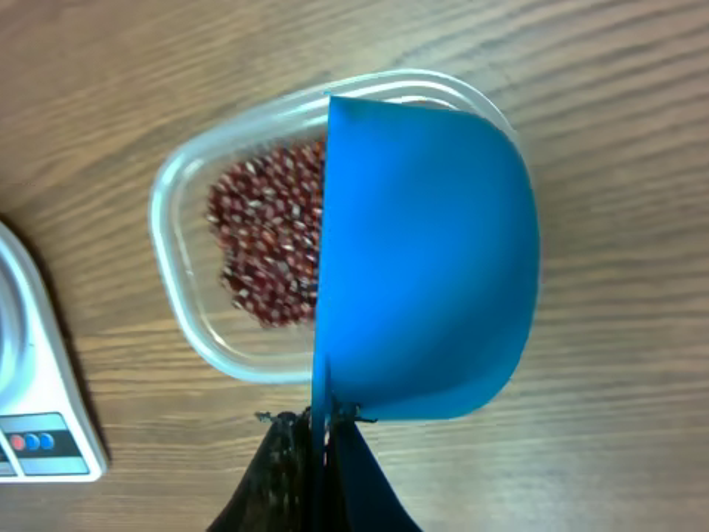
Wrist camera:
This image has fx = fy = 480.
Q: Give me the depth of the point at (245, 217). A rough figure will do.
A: 24 cm
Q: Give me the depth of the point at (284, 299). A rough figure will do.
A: 25 cm
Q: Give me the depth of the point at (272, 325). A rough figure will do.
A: 25 cm
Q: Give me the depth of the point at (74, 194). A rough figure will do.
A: 30 cm
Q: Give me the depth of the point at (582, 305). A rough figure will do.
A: 25 cm
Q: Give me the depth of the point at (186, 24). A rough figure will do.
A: 26 cm
